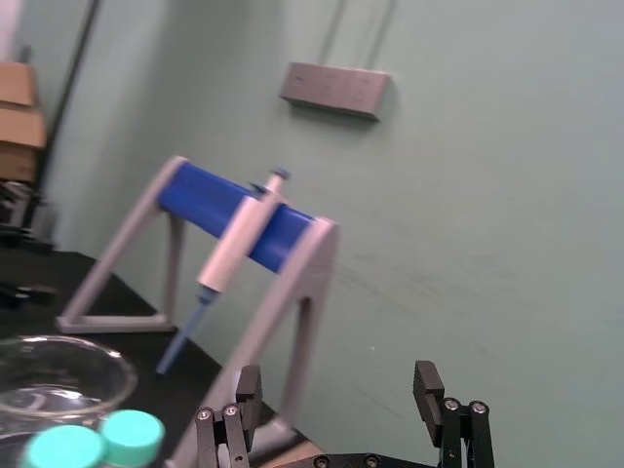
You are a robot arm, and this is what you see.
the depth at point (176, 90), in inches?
46.9
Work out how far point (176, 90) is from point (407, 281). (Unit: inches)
37.0
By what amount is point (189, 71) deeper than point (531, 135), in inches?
20.7
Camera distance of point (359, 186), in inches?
31.7
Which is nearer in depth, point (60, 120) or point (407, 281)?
point (407, 281)
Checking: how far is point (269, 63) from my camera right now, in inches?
39.0
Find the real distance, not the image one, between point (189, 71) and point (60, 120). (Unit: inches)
15.2
